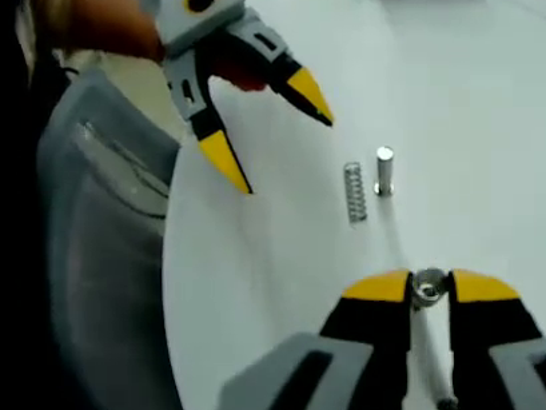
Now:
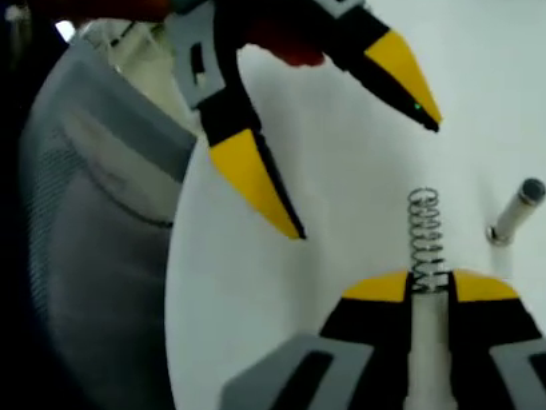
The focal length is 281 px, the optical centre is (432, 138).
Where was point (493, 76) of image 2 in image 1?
[388, 89]
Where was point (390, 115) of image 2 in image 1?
[316, 120]
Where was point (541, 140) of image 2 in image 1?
[418, 132]
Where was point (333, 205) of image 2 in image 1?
[280, 178]
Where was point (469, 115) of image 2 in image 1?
[368, 117]
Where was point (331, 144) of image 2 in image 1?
[278, 141]
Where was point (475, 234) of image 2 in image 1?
[369, 192]
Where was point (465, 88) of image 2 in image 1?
[367, 99]
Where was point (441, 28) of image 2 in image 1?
[355, 54]
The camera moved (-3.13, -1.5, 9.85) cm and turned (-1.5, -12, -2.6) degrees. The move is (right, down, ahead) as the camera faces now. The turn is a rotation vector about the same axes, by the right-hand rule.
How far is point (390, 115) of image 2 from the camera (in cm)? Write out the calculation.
In image 1: (316, 120)
Lens distortion: too large to triangulate
Depth by eye ≈ 20.1 cm
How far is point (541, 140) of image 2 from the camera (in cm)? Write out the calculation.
In image 1: (418, 132)
Lens distortion: too large to triangulate
Depth by eye ≈ 19.1 cm
